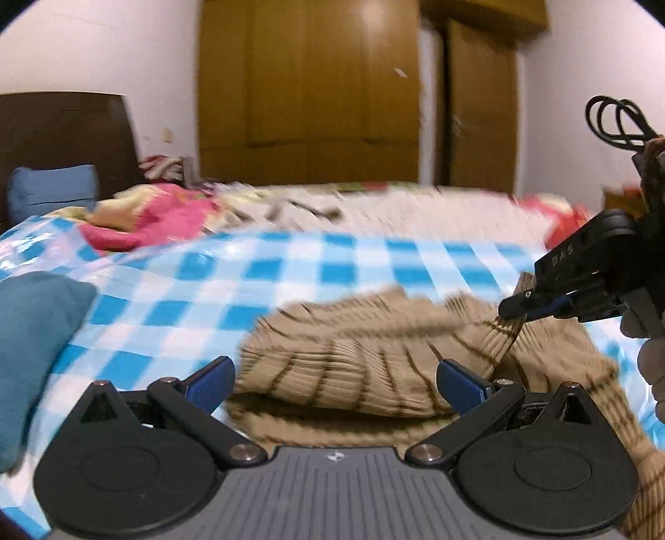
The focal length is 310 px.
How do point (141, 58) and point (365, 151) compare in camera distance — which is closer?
point (141, 58)

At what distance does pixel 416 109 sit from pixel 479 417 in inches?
92.69

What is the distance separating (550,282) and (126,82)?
1.856 meters

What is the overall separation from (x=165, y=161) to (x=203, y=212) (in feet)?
2.815

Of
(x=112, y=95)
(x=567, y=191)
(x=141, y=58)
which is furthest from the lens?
(x=567, y=191)

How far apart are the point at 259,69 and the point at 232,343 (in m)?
2.243

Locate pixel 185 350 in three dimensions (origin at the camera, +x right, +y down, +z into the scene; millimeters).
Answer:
(-161, 65, 298)

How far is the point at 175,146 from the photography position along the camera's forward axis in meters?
1.719

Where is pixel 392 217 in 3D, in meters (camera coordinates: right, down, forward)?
(0.131, -0.168, 0.702)

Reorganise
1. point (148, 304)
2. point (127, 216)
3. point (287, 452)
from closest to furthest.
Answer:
point (287, 452)
point (148, 304)
point (127, 216)

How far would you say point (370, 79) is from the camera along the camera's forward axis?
182.7 cm

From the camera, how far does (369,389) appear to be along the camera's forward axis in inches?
8.32

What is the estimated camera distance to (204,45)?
1.653 m

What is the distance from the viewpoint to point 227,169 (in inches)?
83.07

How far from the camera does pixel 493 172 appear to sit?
2479 mm

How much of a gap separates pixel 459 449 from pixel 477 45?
3.145 m

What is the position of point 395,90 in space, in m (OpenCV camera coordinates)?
(0.426, -1.421, 1.866)

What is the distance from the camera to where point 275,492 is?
0.158 feet

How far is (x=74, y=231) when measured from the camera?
49.3 cm

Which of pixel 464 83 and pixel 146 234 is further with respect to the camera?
pixel 464 83

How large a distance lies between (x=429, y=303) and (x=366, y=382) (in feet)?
0.592

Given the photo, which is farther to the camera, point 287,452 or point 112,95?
point 112,95

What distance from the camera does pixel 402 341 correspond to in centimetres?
29.7
